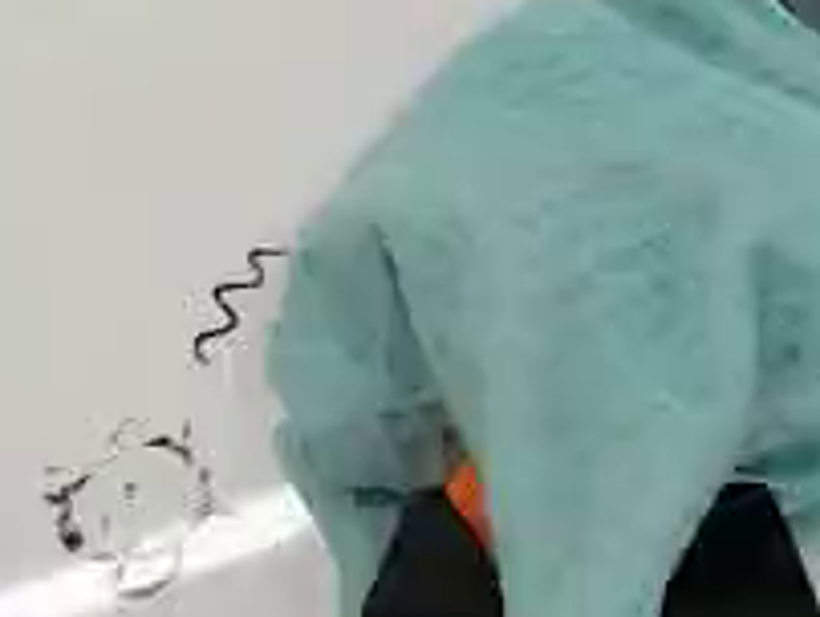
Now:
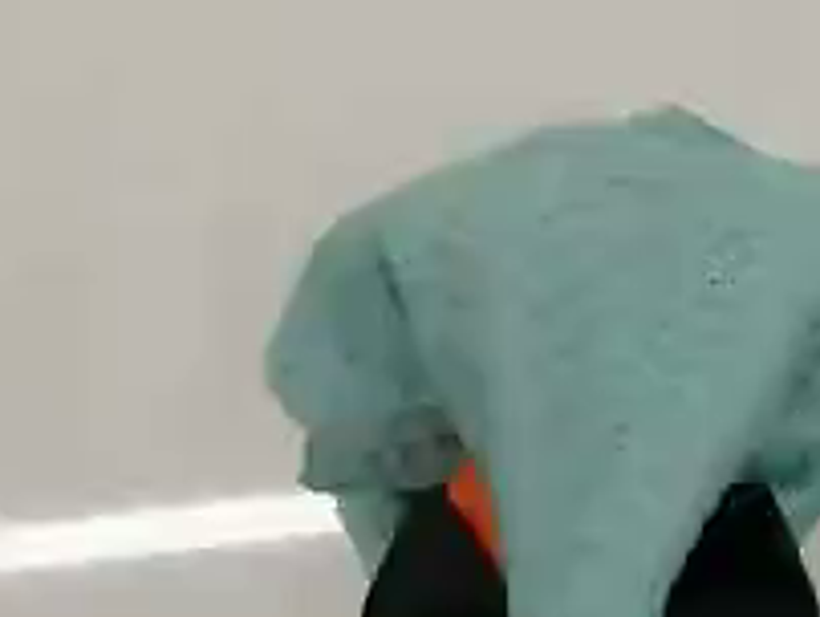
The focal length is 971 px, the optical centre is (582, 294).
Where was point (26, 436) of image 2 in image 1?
out of view
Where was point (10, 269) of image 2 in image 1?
out of view
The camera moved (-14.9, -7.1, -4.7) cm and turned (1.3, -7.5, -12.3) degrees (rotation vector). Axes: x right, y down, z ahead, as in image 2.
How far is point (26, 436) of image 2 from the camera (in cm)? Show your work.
Match in image 1: out of view, so can't triangulate
Estimated depth ≈ 32.0 cm
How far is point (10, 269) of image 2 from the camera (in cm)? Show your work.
Match in image 1: out of view, so can't triangulate
Estimated depth ≈ 34.4 cm
